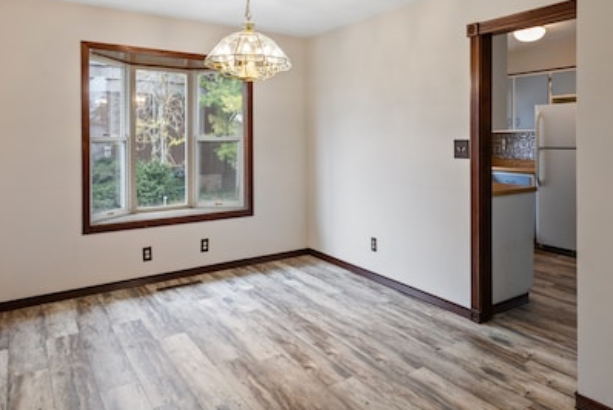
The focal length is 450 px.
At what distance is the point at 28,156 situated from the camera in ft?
12.3

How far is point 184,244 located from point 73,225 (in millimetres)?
949

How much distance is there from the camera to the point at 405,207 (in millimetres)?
3861

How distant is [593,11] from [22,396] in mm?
3446

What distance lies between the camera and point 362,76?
4.18 meters

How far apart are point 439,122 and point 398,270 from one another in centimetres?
136

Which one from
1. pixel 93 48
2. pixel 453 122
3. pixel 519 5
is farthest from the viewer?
pixel 93 48

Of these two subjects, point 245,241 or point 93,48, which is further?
point 245,241

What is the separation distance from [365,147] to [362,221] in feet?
2.35

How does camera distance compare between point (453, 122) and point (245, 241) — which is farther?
point (245, 241)

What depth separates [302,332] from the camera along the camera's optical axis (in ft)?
10.7

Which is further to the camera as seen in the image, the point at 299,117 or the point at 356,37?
the point at 299,117

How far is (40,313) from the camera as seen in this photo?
12.3 feet

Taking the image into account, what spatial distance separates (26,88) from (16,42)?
357 mm

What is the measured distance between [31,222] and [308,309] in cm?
229

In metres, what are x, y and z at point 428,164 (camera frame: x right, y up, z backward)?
(0.99, 0.33, -3.57)

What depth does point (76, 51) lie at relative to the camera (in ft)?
12.6

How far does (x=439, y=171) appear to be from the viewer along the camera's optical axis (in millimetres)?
3478

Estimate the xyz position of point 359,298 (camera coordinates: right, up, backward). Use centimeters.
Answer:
(46, -76, -386)

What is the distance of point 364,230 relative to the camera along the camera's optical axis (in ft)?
14.4

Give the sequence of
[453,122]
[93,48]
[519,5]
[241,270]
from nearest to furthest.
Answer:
[519,5], [453,122], [93,48], [241,270]

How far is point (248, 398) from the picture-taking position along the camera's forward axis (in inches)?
97.9

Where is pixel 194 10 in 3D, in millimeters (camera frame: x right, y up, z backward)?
(-968, 1712, -3920)
